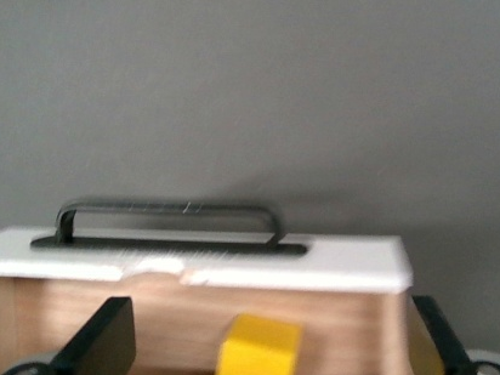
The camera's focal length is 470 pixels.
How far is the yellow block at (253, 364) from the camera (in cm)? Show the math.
Real span ~ 5.3 cm
Opposite edges: (220, 357), (293, 373)
Span in the image = sqrt((293 - 220)**2 + (373 - 357)**2) = 75 px
Distance = focal length * real span / span in the image = 470 * 5.3 / 75 = 33.2 cm
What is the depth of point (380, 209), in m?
0.468
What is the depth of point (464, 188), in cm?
45.8
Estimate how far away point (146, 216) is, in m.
0.489
